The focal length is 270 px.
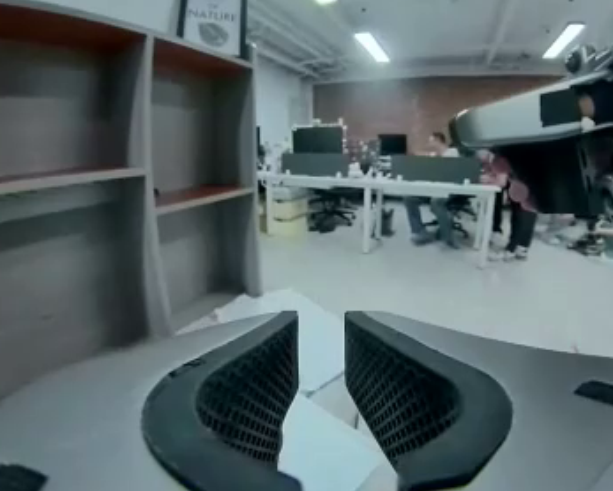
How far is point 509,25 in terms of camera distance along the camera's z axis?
2.211 metres

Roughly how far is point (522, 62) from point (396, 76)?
2.427m

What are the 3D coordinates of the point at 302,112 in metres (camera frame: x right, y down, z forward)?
(-0.089, -2.638, 4.857)

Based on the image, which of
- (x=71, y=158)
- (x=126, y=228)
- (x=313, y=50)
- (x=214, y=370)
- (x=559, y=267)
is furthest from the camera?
(x=313, y=50)

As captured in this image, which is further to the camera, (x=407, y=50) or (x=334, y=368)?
(x=407, y=50)

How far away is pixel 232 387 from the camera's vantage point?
0.083 meters

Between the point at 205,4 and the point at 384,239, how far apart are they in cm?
307.9

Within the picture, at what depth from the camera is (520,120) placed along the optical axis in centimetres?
11.7

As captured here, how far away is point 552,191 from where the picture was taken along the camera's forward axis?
146 mm

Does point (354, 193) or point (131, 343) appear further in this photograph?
point (354, 193)

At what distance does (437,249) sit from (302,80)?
162.70 inches

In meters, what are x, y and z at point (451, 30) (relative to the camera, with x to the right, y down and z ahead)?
(2.127, -3.015, 2.738)

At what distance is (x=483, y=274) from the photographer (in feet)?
7.378

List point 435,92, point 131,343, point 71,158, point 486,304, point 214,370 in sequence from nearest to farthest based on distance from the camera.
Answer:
point 214,370
point 71,158
point 131,343
point 486,304
point 435,92

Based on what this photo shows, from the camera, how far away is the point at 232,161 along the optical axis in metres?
0.600

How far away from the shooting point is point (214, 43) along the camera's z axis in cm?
45.1

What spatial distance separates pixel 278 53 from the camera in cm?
377.9

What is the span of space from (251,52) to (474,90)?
17.122ft

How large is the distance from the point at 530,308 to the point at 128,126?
2.471 m

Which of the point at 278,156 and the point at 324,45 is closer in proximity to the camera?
the point at 278,156

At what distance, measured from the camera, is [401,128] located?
4.565 meters

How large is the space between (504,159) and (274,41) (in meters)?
4.576

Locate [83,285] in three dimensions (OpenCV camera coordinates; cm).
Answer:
(-40.0, 9.1, 42.0)
